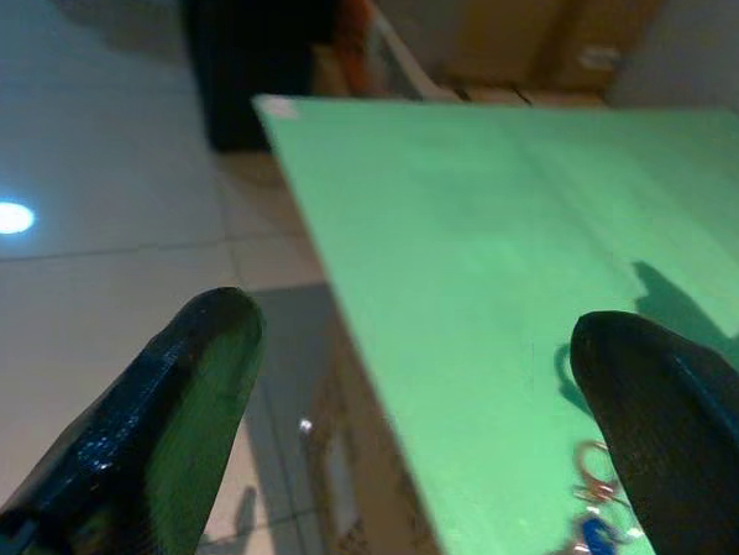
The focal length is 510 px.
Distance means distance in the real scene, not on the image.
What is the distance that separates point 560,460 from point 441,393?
0.216 ft

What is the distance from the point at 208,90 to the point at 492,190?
2.484 ft

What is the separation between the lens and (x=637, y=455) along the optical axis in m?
0.077

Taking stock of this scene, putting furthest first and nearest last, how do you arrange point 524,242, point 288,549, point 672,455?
point 288,549, point 524,242, point 672,455

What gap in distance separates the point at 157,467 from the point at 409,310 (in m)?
0.220

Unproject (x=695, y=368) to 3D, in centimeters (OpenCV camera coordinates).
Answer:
(4.7, 1.3, 6.9)

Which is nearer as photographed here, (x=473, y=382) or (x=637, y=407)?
(x=637, y=407)

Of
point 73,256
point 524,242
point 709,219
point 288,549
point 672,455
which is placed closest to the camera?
point 672,455

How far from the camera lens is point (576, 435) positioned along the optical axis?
9.75 inches

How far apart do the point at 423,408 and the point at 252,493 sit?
577mm

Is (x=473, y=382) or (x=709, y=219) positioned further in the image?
(x=709, y=219)

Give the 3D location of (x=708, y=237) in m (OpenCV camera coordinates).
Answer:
(0.292, -0.034, 0.410)

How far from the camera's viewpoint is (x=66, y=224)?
0.871 meters

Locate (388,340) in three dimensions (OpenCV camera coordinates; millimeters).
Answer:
(11, 34, 259)

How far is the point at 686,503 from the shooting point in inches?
2.62

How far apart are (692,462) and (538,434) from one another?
0.625 feet

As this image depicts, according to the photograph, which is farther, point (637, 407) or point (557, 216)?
point (557, 216)

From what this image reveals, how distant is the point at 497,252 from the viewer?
32.5 cm

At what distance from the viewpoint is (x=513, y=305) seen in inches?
11.68

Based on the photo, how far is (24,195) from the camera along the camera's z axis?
885mm

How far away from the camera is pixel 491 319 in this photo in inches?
11.22

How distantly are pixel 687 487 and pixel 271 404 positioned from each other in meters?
0.764

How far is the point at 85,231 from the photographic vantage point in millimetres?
870
